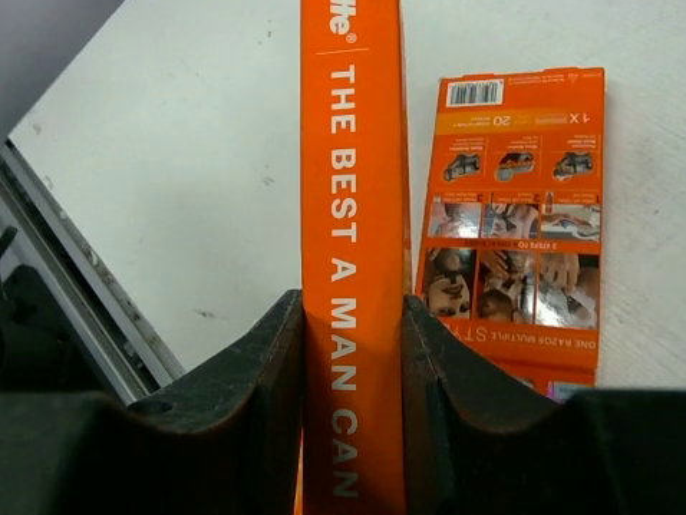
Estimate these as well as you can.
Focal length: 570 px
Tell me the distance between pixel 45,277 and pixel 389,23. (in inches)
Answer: 17.1
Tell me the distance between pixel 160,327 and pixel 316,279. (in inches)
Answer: 12.7
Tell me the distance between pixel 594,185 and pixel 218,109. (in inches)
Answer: 11.7
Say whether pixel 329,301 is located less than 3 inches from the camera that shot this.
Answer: No.
